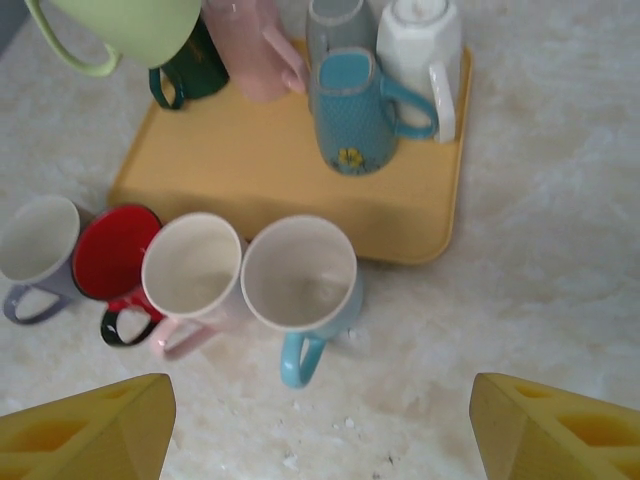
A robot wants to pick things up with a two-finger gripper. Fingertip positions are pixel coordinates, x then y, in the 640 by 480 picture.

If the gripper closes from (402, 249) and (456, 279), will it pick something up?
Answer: No

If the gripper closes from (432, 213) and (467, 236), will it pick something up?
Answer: Yes

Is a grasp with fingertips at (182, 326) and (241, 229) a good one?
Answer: Yes

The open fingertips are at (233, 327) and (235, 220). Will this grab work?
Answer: Yes

